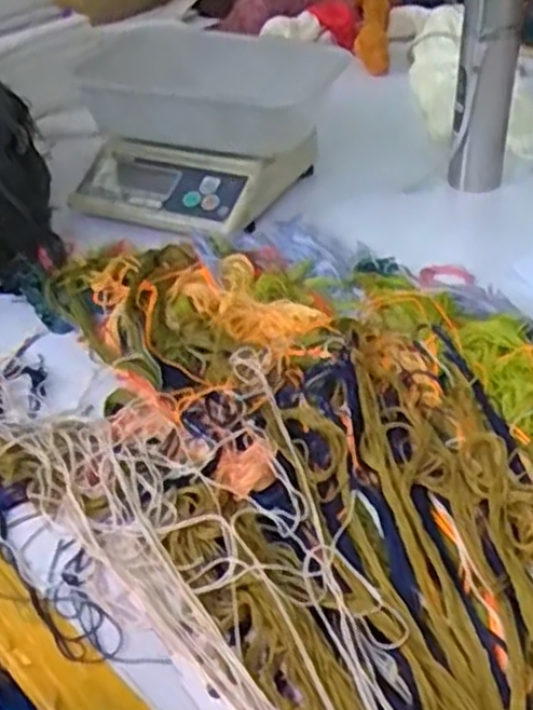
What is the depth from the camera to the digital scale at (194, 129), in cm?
94.4
